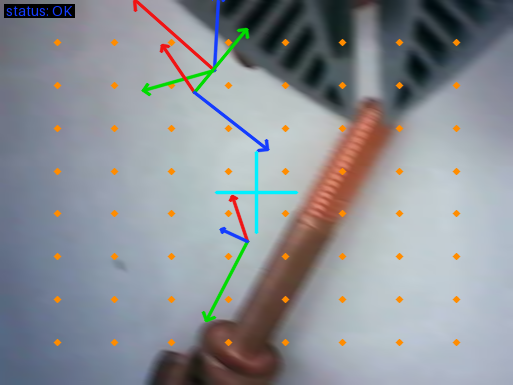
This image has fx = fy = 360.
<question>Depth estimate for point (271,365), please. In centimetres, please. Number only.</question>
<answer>14.4</answer>
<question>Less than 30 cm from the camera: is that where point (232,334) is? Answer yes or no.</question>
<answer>Yes.</answer>
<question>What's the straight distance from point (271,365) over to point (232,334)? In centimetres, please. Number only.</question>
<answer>2.0</answer>
